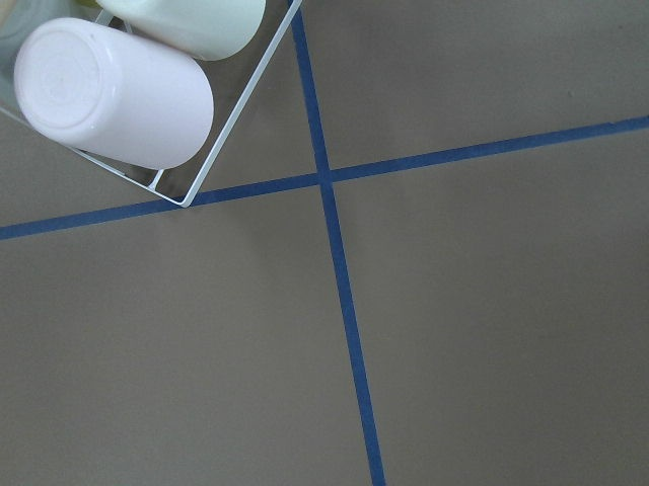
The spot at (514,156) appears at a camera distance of 14.7 inches.
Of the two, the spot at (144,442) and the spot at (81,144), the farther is the spot at (144,442).
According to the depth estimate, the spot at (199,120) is 10.8 inches from the camera.
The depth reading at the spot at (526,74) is 14.9 inches.
